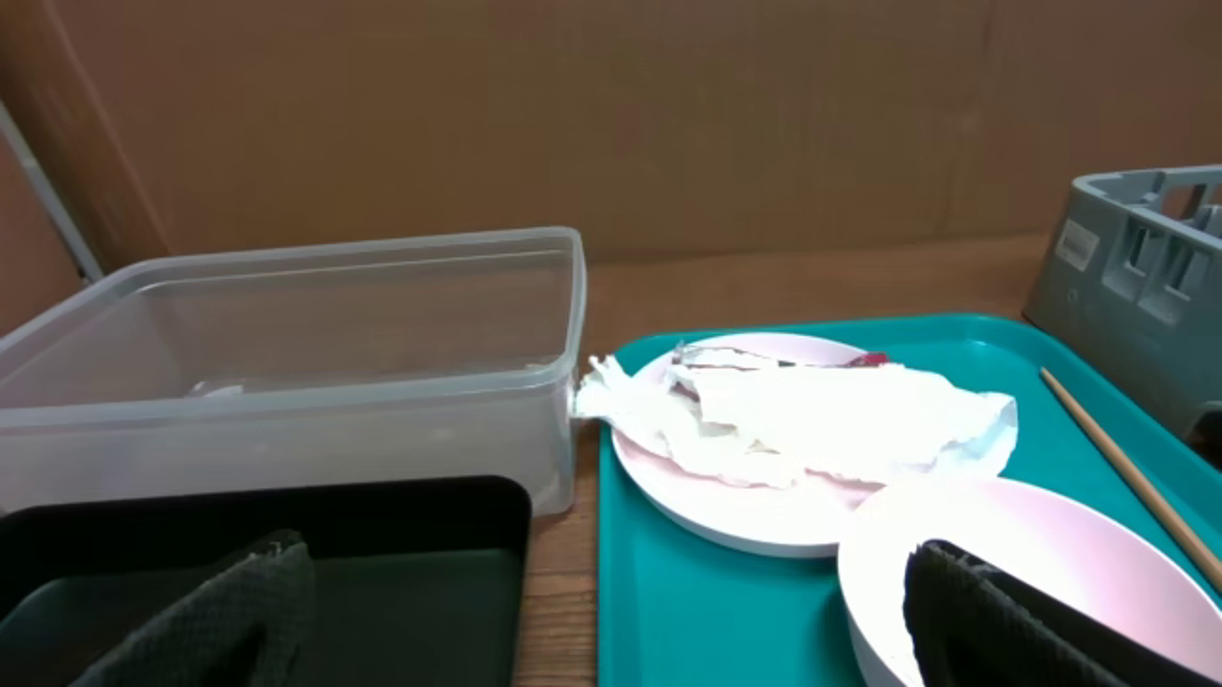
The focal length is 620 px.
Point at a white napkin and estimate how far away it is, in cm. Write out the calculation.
Location: (881, 426)
Endpoints: (605, 420), (1016, 431)
Span in pixels = sqrt((1016 - 605)^2 + (431 - 420)^2) = 411 px
Real span ≈ 20.8 cm
Distance = focal length * real span / span in pixels = 620 * 20.8 / 411 = 31.4 cm
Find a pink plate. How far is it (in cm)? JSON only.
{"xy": [783, 523], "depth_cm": 29.7}
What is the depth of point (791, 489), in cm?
32.2
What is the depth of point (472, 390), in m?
0.269
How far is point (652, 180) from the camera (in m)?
0.581
